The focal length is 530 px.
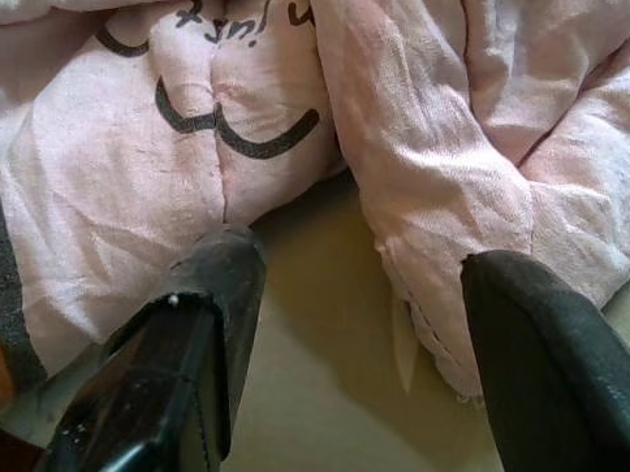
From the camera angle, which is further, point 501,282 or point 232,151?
point 232,151

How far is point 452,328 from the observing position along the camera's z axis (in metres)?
0.142

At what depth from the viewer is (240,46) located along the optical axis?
0.527 feet

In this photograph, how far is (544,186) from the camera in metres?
0.147

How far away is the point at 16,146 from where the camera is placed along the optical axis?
15.9 cm

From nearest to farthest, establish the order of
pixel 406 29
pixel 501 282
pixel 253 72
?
pixel 501 282 → pixel 406 29 → pixel 253 72

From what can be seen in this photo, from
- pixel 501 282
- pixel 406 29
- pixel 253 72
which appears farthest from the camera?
pixel 253 72

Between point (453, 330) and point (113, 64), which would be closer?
point (453, 330)

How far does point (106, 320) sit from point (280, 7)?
108mm

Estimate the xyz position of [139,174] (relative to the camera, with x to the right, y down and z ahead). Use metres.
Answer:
(-0.052, -0.018, 0.156)

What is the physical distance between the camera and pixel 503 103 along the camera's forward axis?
0.486 ft

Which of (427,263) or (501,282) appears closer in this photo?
(501,282)

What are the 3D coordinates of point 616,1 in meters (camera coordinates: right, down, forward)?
(0.090, -0.070, 0.151)

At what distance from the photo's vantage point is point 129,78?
0.547 ft

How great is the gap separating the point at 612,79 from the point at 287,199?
0.361 ft

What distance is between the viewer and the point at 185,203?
0.154 meters

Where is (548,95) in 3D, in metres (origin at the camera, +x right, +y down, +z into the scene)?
(0.070, -0.042, 0.153)

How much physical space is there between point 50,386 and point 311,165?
0.116 m

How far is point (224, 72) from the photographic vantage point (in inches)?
6.29

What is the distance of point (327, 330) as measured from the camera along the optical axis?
0.166 metres

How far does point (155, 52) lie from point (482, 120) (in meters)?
0.104

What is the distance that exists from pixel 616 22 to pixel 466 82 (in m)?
0.056
